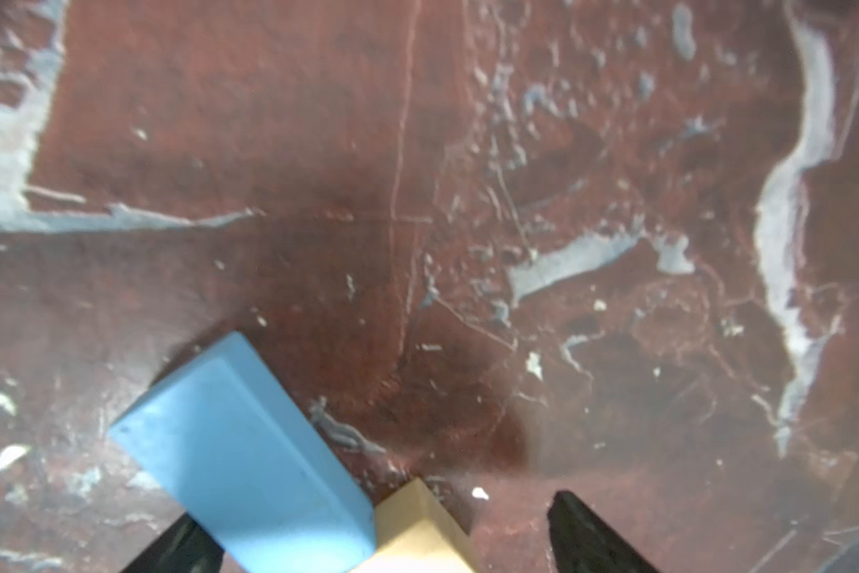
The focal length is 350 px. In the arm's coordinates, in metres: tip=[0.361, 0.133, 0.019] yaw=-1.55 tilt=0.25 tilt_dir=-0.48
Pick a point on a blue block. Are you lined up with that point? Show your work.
Blue block: pixel (215, 430)
Where the gripper would land: (389, 509)
Gap right in the image ≈ -0.038 m
Gap up in the image ≈ 0.031 m
Image right, in the arm's axes = (cos(yaw), sin(yaw)) = (cos(-1.55), sin(-1.55)) = (0.021, -1.000)
Image up, in the arm's axes = (-sin(yaw), cos(yaw)) = (1.000, 0.021)
Move = gap right × image right + gap up × image up = -0.038 × (0.021, -1.000) + 0.031 × (1.000, 0.021) = (0.030, 0.039) m
Goal = tip + move = (0.361, 0.133) + (0.030, 0.039) = (0.391, 0.172) m
Distance to move = √(0.030² + 0.039²) = 0.049 m
Lined up (within 0.02 m)? 0.049 ≥ 0.02, so no
